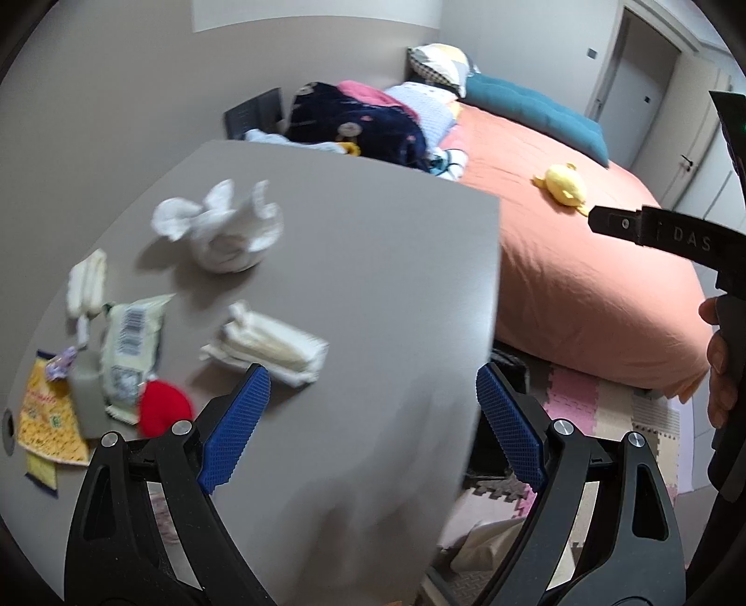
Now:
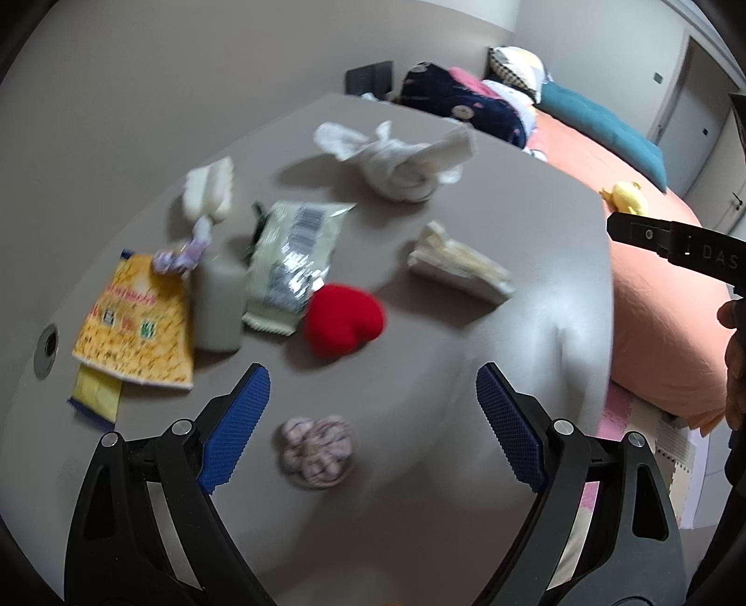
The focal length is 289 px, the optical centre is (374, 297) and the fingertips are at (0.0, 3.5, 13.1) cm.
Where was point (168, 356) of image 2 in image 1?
[71, 441]
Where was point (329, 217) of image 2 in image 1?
[148, 316]
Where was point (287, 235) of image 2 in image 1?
[119, 339]
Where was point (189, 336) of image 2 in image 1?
[79, 425]
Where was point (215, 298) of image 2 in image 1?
[81, 399]
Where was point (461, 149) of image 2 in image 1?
[252, 217]
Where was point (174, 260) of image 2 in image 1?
[54, 370]
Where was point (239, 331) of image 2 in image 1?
[106, 420]
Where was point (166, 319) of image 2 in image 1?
[65, 412]
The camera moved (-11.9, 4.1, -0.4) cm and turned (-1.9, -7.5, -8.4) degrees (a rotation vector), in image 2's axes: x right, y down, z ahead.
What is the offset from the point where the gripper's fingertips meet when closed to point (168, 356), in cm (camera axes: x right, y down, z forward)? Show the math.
Match in image 1: (71, 441)
Lens distortion: too large to triangulate
Depth ~ 14.8 cm
Right of the camera ~ -13.3 cm
Down from the camera ~ 3.8 cm
Offset = (right, down, depth) - fingertips = (-13.3, 3.8, 14.8) - (0.0, 3.5, 13.1) = (-13.3, 0.3, 1.7) cm
If I closed now, would that point be between the fingertips? no
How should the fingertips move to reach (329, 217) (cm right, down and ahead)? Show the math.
Match in image 1: (148, 316)
Lens distortion: too large to triangulate
Depth ~ 19.5 cm
Right of the camera ~ -3.2 cm
Down from the camera ~ -5.6 cm
Offset = (right, down, depth) - fingertips = (-3.2, -5.6, 19.5) - (0.0, 3.5, 13.1) = (-3.2, -9.1, 6.4) cm
If I closed now, would that point be between the fingertips? no
